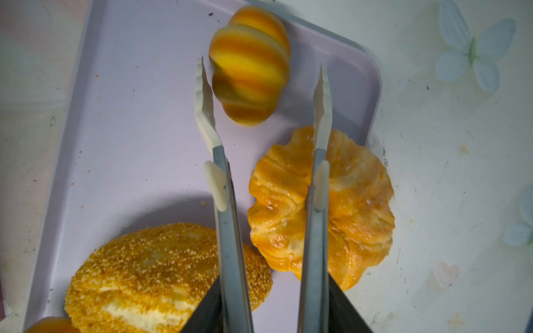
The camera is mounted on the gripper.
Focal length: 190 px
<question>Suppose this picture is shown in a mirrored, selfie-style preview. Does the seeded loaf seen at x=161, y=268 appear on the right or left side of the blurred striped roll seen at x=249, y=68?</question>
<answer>right</answer>
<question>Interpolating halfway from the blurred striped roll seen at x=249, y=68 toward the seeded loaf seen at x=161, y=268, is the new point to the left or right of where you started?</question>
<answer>left</answer>
